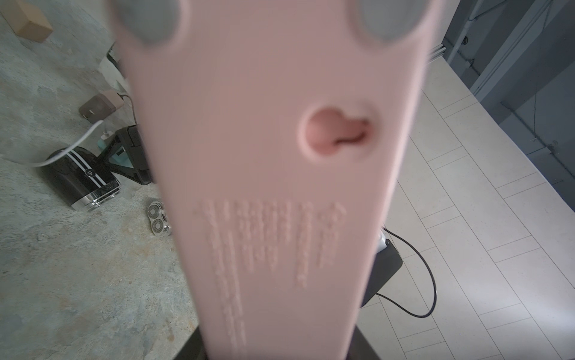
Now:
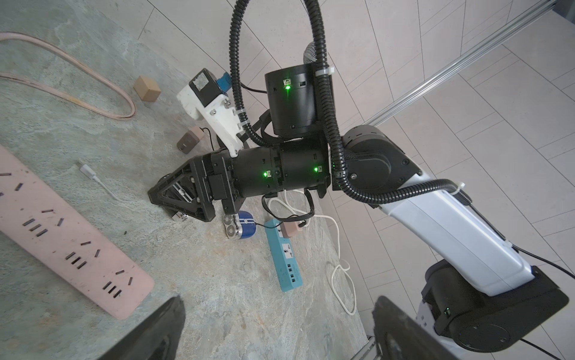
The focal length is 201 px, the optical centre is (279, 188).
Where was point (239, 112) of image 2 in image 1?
moved
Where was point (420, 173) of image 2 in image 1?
moved
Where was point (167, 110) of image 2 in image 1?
[64, 60]
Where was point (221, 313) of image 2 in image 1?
[141, 327]
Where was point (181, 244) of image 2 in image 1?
[81, 244]
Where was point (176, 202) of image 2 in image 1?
moved
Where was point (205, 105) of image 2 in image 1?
moved
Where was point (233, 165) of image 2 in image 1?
moved
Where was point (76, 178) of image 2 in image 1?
out of view
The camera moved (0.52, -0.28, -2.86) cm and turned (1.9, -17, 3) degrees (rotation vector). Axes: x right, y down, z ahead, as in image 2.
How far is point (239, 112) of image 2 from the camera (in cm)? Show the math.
Match in image 1: it moved, so can't triangulate
Estimated depth ≈ 22.6 cm
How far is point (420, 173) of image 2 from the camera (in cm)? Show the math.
Match in image 1: it moved, so can't triangulate
Estimated depth ≈ 21.0 cm
